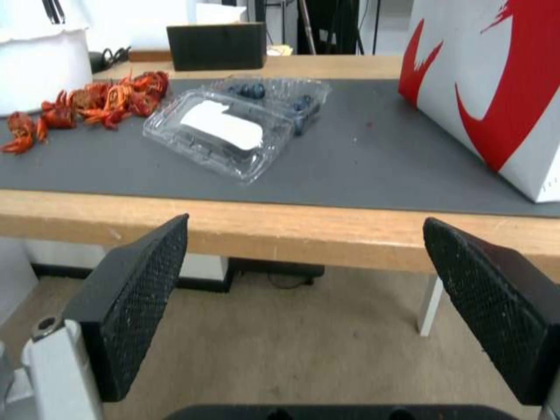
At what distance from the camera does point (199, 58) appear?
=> 69.7cm.
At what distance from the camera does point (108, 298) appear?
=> 7.1cm.
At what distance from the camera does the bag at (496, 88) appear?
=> 29.0cm.
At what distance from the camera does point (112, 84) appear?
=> 51.1cm.
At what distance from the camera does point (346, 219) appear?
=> 26.4cm.
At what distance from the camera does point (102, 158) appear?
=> 36.5cm.
